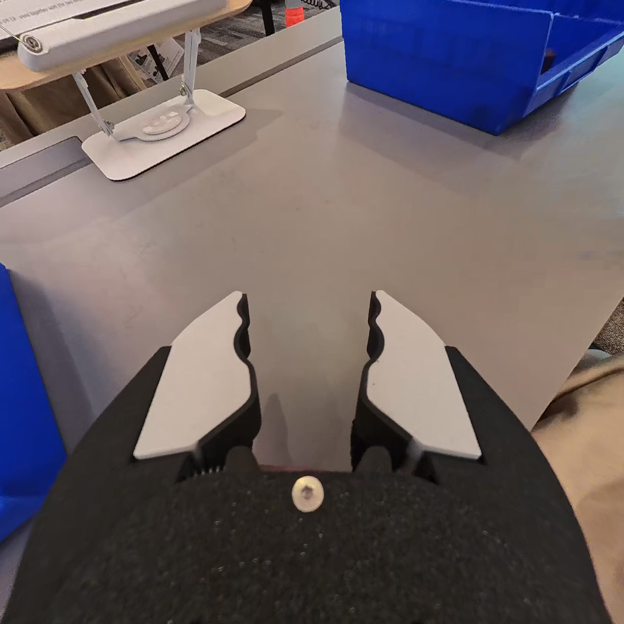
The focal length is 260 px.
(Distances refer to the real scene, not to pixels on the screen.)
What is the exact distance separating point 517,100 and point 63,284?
1.659ft

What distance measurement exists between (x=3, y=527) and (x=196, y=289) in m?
0.18

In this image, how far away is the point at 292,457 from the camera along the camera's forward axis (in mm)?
166

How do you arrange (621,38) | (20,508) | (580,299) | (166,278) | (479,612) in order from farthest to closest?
(621,38) → (166,278) → (580,299) → (20,508) → (479,612)

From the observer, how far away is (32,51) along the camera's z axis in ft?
0.74

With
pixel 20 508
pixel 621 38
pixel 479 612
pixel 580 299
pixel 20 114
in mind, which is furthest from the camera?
pixel 20 114

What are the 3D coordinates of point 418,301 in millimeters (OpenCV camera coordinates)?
(86, -8, 212)

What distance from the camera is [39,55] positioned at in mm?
227

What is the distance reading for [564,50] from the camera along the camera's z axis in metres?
0.35

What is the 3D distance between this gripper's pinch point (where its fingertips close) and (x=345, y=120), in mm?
345

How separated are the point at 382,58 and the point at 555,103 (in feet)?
0.75

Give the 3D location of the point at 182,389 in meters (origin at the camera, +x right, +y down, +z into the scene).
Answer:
(-0.037, 0.022, 0.074)

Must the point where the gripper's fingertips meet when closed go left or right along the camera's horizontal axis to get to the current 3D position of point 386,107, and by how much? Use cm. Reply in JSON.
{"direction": "right", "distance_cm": 10.7}

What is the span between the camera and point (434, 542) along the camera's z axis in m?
0.04

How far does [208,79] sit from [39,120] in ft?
3.89

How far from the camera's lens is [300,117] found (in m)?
0.39

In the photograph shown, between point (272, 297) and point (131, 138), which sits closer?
point (272, 297)

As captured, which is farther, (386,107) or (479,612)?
(386,107)

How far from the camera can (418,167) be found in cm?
29.7

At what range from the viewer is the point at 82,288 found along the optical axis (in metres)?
0.26

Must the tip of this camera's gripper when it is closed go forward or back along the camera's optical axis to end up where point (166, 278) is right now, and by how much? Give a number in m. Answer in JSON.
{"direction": "forward", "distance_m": 0.112}

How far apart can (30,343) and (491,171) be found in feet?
1.57

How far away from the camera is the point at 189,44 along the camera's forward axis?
1.129 ft

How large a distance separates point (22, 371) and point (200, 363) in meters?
0.21

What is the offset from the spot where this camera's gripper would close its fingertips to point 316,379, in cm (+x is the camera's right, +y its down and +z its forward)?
(0.4, 5.9, 4.6)

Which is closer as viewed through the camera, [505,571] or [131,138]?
[505,571]

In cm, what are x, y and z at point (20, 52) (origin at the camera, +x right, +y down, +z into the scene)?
(-25.1, -22.4, 22.6)
